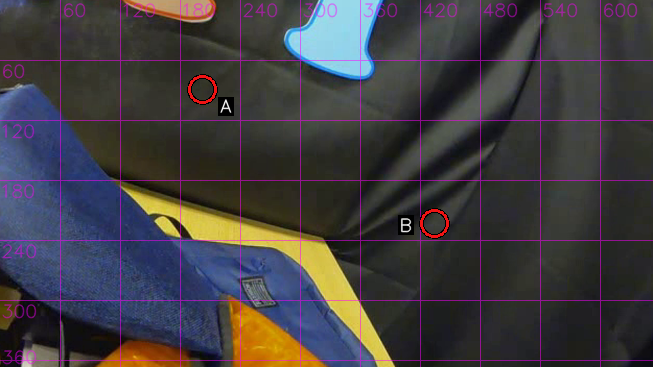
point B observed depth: 0.82m
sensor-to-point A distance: 0.48m
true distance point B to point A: 0.65m
